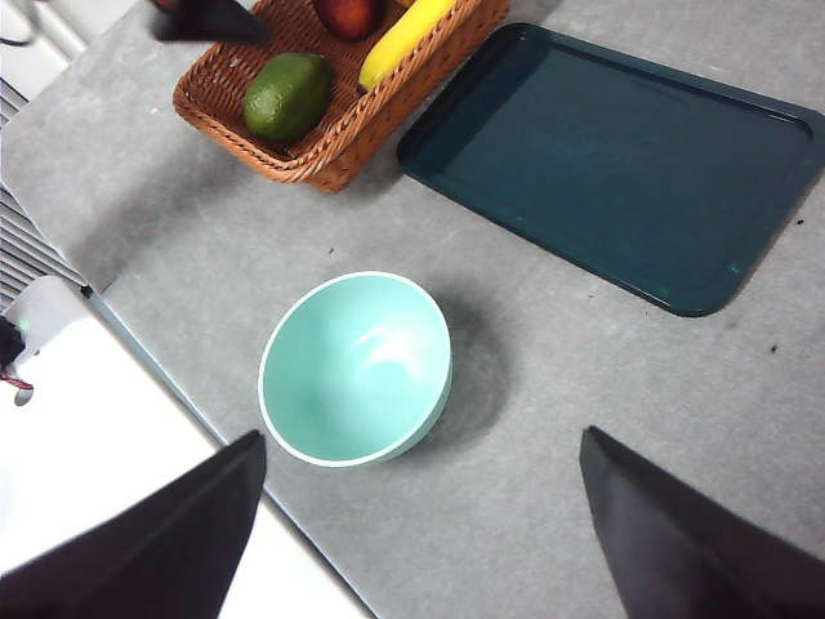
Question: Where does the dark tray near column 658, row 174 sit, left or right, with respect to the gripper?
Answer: Right.

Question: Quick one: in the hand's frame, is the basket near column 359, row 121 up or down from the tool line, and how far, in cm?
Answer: Up 4.6 cm.

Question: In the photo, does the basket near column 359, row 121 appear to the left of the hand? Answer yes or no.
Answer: Yes.

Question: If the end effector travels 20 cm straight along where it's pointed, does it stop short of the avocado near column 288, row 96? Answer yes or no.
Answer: Yes.

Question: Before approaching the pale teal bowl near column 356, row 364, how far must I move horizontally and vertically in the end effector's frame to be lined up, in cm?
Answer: Left 4.6 cm, then down 10.8 cm.

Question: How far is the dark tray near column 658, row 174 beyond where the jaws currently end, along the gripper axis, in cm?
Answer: About 28.9 cm.

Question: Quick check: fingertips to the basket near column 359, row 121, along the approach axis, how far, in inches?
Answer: About 12.8 in.

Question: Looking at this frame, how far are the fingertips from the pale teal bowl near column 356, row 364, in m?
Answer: About 0.279 m.

